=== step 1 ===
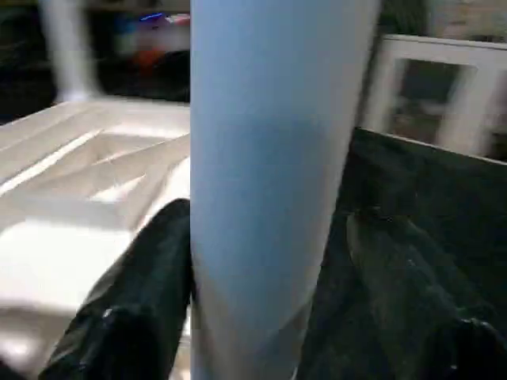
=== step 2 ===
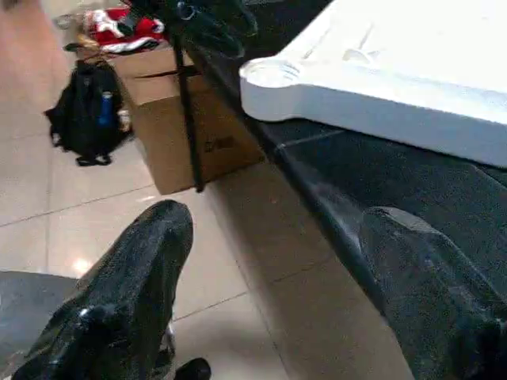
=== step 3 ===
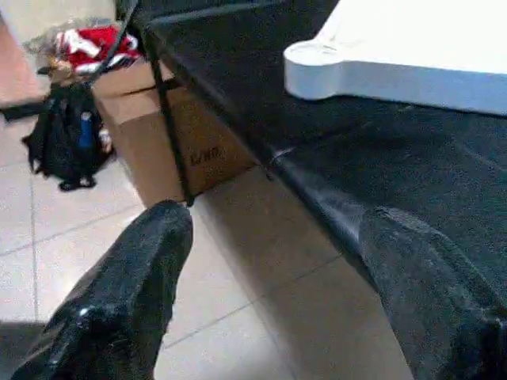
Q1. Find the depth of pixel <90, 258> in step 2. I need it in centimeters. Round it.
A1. About 90 centimeters.

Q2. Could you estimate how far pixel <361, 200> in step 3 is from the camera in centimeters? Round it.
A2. The camera is 18 centimeters from pixel <361, 200> in step 3.

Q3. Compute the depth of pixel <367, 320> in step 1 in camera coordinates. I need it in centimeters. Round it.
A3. I'd estimate 21 centimeters.

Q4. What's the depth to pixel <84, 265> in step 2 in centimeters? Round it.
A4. Its depth is about 88 centimeters.

